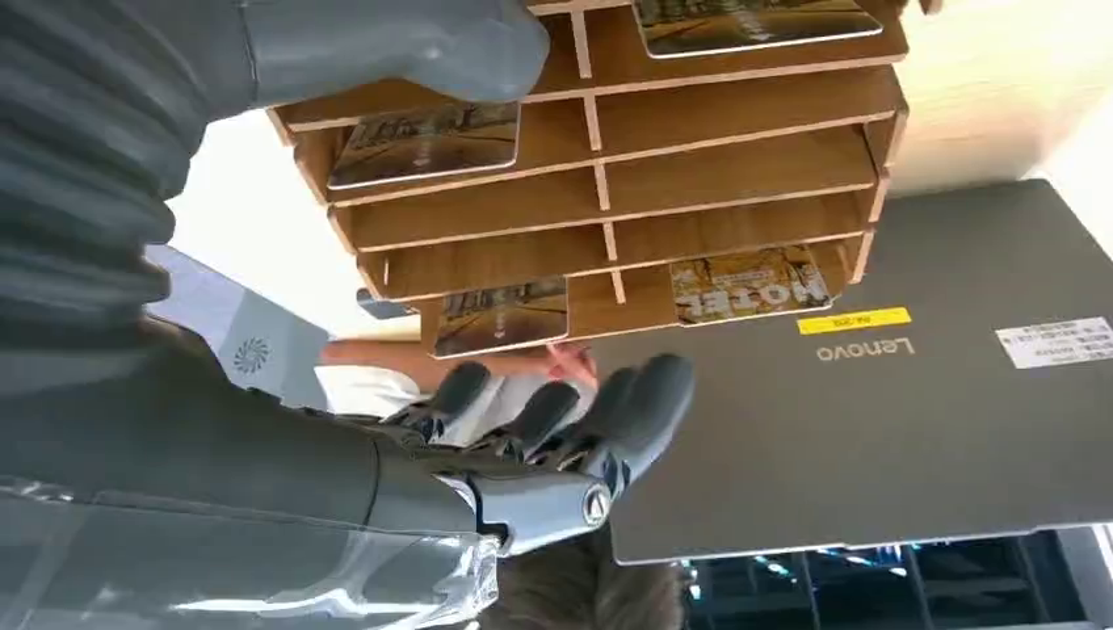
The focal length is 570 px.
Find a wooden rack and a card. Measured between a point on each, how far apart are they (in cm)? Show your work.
Wooden rack: at (767, 130), depth ≈ 18.4 cm
Card: at (453, 138), depth ≈ 16.9 cm
Offset across the image ≈ 10.0 cm
Depth offset = 18.4 - 16.9 = 1.5 cm
Straight-line distance = √(offset across the image² + depth offset²) = √(10.0² + 1.5²) = 10.1 cm
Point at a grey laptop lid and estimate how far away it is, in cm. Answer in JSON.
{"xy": [890, 445], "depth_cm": 32.9}
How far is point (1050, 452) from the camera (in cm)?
31.2
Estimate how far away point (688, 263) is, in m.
0.228
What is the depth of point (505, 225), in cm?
21.5
